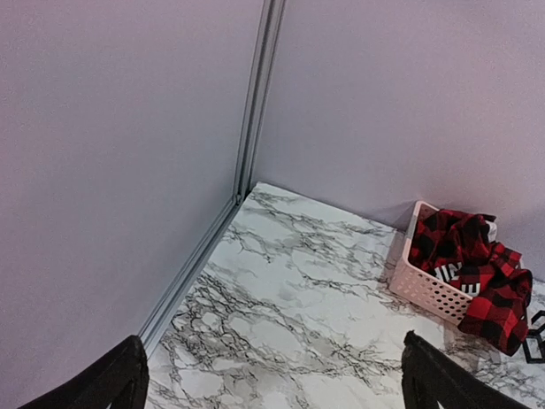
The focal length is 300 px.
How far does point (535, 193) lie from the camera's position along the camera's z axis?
0.473m

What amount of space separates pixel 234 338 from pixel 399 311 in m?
0.284

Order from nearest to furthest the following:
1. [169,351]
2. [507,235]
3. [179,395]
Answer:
[179,395]
[169,351]
[507,235]

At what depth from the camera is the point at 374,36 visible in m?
0.432

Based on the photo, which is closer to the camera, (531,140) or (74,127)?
(74,127)

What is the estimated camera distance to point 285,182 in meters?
0.665

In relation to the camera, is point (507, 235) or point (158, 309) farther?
point (507, 235)

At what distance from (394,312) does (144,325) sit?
15.82 inches

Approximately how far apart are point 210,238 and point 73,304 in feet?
1.087

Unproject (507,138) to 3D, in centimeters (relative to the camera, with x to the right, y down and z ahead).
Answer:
(44.4, -12.4, 44.2)

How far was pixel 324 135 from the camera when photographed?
1.871ft

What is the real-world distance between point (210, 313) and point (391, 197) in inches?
16.82

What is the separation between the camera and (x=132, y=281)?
0.346 meters

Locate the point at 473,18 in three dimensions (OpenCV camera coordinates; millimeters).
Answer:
(329, -304, 351)

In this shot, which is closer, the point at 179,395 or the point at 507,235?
the point at 179,395

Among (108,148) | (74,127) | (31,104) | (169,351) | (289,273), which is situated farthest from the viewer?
(289,273)

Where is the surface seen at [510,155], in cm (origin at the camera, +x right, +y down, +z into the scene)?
(46.3, -9.5, 45.7)

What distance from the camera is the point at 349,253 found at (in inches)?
21.90

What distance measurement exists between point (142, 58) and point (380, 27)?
38.9 centimetres

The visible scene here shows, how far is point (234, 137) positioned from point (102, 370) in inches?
20.65

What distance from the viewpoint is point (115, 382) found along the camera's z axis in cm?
7.2

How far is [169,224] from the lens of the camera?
16.14 inches

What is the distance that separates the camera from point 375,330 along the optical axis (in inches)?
17.12
